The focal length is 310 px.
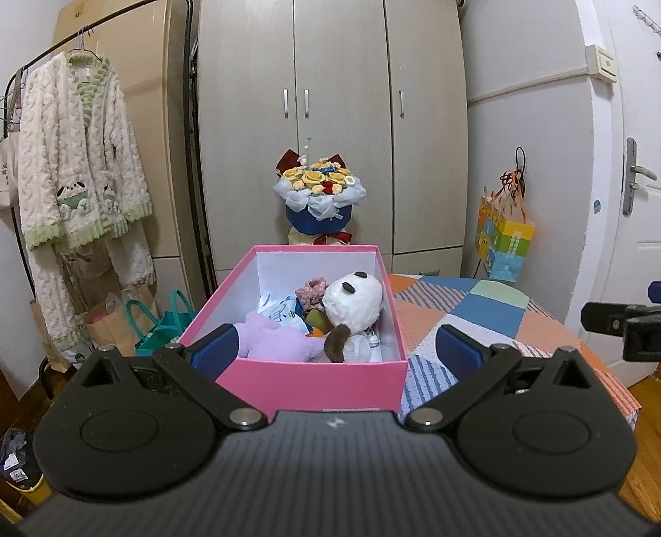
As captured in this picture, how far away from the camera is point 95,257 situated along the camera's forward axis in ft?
3.399

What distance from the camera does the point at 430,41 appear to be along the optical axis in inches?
37.76

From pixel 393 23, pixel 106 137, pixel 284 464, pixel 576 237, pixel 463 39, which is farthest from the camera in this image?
pixel 463 39

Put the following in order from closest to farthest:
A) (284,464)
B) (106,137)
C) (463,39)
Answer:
(284,464) < (106,137) < (463,39)

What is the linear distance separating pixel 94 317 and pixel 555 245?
156.0cm

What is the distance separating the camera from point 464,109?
1.075 m

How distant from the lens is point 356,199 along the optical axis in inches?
34.38

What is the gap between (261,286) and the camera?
1.695 feet

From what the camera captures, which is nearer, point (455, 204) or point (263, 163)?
point (263, 163)

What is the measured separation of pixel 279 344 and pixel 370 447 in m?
0.286

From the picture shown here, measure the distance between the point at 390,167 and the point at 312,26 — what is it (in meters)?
0.612

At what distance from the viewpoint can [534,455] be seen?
0.040 meters

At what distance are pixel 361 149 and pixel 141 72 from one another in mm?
950

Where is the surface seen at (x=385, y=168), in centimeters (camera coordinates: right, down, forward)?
(19.2, -32.1, 110.1)

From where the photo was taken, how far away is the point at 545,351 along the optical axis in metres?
0.362

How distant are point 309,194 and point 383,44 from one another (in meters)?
0.681

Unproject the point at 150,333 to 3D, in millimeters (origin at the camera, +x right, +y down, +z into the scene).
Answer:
(-672, 286, 966)

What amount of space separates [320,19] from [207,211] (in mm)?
816

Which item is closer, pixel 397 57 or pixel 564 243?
pixel 564 243

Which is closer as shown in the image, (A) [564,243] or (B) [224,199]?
(A) [564,243]

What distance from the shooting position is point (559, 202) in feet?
2.253

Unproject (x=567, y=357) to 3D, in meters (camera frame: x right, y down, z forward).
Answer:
(0.075, 0.033, 0.073)

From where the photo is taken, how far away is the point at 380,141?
1.065 m
